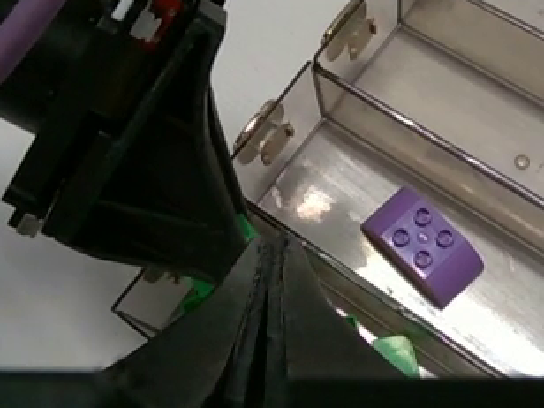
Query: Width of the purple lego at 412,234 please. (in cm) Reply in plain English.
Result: The estimated width of the purple lego at 412,234 is 3.4 centimeters.
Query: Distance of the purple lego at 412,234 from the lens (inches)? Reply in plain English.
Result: The purple lego at 412,234 has a depth from the camera of 14.3 inches.
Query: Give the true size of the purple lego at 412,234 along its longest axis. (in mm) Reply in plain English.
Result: Measured along its longest side, the purple lego at 412,234 is about 60 millimeters.
